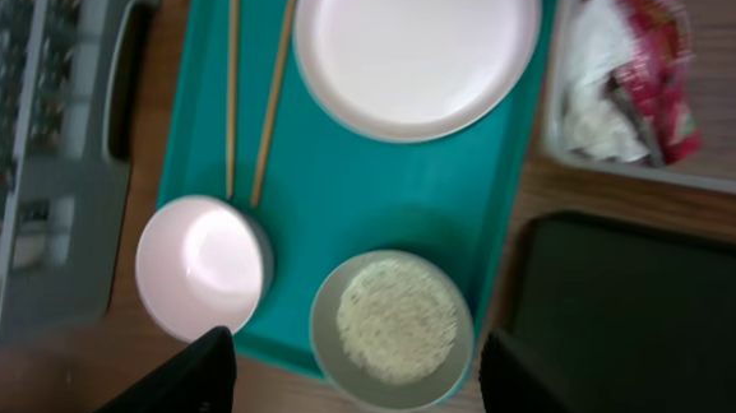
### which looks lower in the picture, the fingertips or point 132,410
point 132,410

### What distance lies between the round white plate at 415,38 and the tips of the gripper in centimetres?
28.8 cm

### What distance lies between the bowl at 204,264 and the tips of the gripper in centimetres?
30.9 cm

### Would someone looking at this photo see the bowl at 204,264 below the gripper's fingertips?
no

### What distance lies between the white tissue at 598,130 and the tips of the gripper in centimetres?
25.9 cm

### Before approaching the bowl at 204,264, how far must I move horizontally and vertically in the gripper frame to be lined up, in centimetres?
13.8 cm to the left, 13.7 cm down

